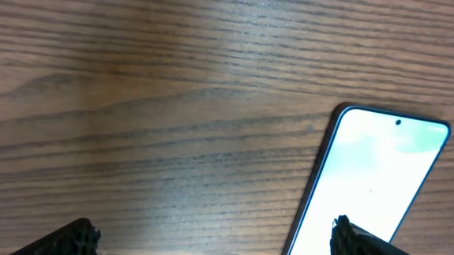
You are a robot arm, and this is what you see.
Along where the gripper points, the separation between its tips and the phone at x=384, y=144 is 6.9 cm.
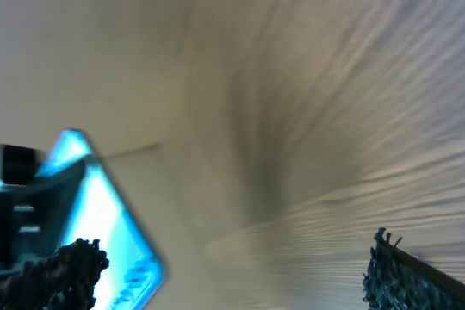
Along where the gripper points, the separation between its tips and the phone at x=100, y=218 is 9.7 cm.
